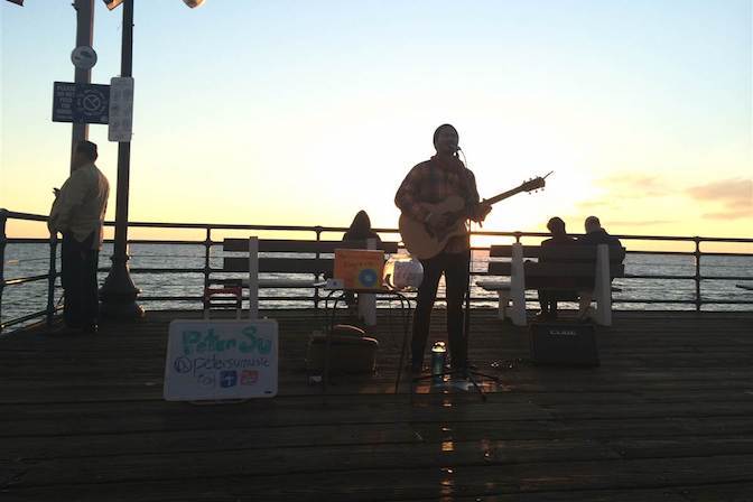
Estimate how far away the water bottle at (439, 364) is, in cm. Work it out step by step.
Endpoints: (439, 340), (439, 382)
Real size ≈ 32.0 cm
Apparent size = 382 - 340 = 42 px
Focal length ≈ 560 px
Depth = focal length * real size / apparent size = 560 * 32.0 / 42 = 426.7 cm
